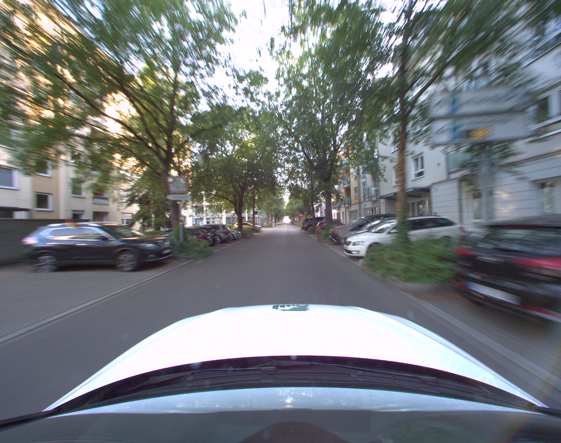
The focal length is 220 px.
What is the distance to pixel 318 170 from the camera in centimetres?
1616

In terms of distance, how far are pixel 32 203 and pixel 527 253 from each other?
26.5m

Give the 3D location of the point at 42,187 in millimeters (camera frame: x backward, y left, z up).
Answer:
(-18640, 19051, 2694)

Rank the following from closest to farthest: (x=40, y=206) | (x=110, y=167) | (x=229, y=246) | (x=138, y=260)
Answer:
1. (x=138, y=260)
2. (x=110, y=167)
3. (x=229, y=246)
4. (x=40, y=206)

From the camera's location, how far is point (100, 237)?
308 inches

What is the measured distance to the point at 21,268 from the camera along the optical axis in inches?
332

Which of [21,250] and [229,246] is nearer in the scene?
[21,250]

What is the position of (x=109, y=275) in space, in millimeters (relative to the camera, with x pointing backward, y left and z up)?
(-7335, 5423, -1702)

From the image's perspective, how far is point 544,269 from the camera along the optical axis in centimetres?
242

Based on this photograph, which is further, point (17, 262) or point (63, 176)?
point (63, 176)

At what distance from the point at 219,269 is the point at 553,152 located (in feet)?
39.1

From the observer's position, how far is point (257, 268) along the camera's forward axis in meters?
7.35

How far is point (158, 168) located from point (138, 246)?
4687 millimetres

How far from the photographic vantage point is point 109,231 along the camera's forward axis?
8.21m

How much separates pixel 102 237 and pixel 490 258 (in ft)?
33.4

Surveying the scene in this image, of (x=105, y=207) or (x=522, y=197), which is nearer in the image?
(x=522, y=197)

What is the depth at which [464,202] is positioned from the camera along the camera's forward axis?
11152 millimetres

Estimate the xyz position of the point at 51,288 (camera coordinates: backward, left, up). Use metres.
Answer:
(-5.99, 5.86, -1.70)

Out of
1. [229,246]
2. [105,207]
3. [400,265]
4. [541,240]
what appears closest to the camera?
[541,240]

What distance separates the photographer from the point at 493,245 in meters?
3.28

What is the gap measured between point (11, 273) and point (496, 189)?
1858 cm

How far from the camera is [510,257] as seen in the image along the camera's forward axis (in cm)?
274

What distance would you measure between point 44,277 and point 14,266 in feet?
11.2
